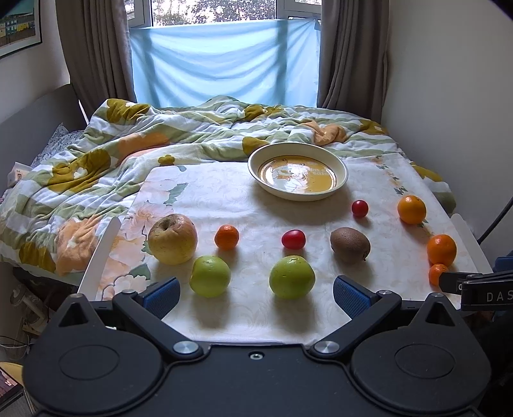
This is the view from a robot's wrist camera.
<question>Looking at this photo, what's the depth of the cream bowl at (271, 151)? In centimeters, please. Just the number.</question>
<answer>51.1</answer>
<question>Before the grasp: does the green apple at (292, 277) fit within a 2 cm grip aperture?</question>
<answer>no</answer>
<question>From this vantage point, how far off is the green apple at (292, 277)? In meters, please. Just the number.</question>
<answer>0.264</answer>
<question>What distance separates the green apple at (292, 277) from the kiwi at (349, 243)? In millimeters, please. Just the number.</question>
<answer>101</answer>
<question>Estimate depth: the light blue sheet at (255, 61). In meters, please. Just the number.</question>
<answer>1.322</answer>
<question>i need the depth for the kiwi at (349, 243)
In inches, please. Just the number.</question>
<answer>12.0</answer>
